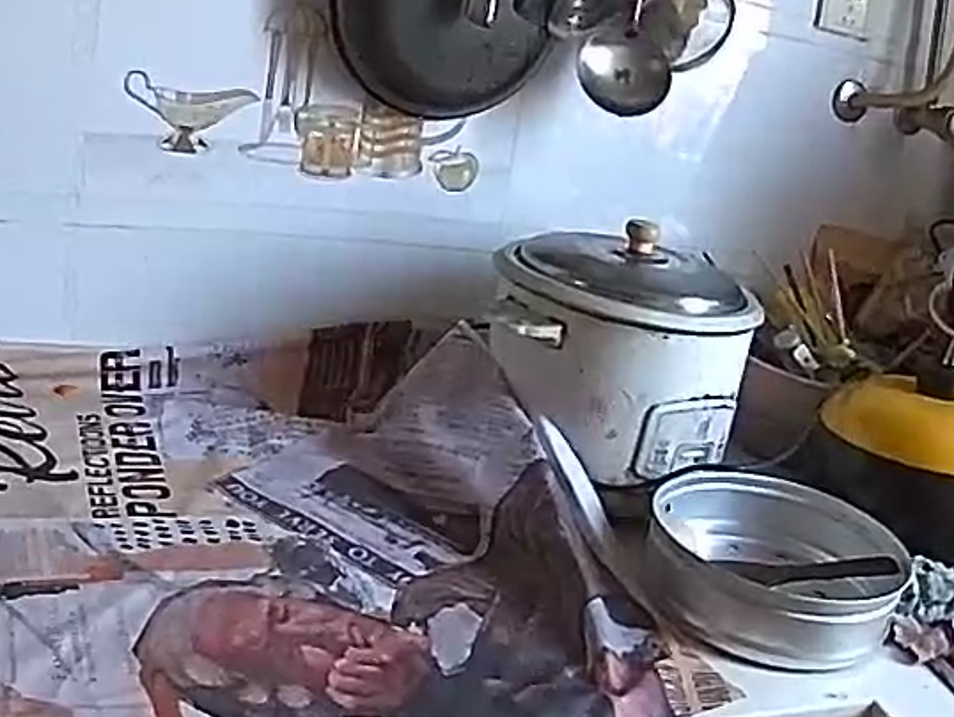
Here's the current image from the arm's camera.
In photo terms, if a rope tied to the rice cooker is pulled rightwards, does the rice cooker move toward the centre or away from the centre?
away from the centre
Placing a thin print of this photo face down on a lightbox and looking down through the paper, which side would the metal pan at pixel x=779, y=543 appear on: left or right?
left
